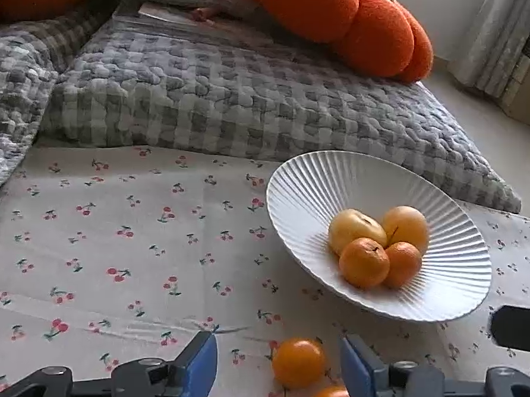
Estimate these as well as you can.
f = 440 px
proximity winner the white ribbed bowl vs the tan fruit at pixel (349, 225)	The tan fruit.
the orange at pixel (299, 365) width (real)	3.4 cm.
